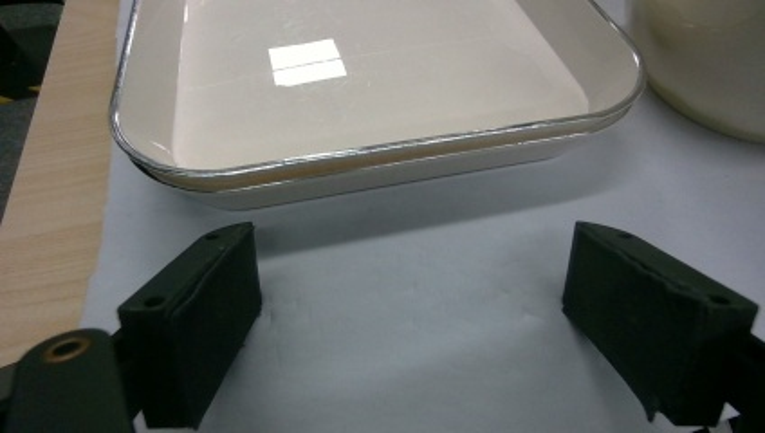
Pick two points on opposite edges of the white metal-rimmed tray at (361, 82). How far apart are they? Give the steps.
Real size ≈ 13.8 cm
Edge pixels: (114, 103), (630, 103)
Size in pixels = 630 - 114 = 516 px
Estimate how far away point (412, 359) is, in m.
0.095
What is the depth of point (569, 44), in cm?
14.8
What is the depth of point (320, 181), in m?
0.099
